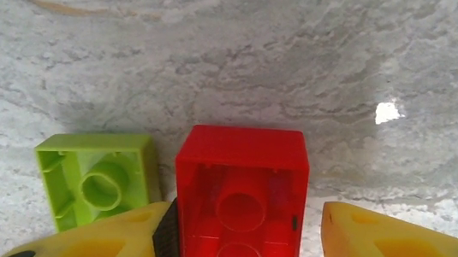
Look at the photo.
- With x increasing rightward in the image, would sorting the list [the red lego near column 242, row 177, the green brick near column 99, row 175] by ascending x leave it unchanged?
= no
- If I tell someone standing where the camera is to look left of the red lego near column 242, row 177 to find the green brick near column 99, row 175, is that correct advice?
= yes
